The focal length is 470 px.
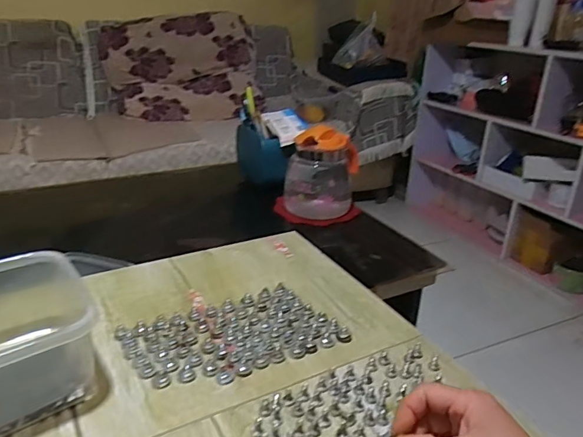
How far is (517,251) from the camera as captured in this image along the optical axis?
1752mm

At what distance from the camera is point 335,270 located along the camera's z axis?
64.9 centimetres

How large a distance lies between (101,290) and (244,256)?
0.628ft

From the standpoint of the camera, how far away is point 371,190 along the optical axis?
6.943 ft

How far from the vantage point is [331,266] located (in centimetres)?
65.9

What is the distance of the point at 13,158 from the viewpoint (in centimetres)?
145.7

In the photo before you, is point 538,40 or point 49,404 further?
point 538,40

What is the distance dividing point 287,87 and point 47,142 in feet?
3.57

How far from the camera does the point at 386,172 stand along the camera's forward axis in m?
2.04

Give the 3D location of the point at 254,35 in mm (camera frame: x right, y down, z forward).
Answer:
(-178, -890, 2291)

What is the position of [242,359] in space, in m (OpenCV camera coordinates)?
(-0.050, 0.143, 0.481)

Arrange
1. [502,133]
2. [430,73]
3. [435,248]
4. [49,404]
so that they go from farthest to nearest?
[435,248] > [430,73] > [502,133] > [49,404]

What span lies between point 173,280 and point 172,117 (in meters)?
1.40

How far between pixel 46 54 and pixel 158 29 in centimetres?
46.8

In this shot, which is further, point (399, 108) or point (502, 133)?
point (399, 108)

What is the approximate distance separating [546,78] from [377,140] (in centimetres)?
64.7

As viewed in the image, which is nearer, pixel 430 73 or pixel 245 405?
pixel 245 405

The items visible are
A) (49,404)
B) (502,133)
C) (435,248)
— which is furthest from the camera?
(435,248)

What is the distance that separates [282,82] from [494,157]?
1055 mm

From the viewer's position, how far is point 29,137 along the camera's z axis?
5.325ft

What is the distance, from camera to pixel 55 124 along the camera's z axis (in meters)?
1.74

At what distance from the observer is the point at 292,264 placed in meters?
0.66

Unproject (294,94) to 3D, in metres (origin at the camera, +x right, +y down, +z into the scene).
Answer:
(0.014, -0.567, 2.163)
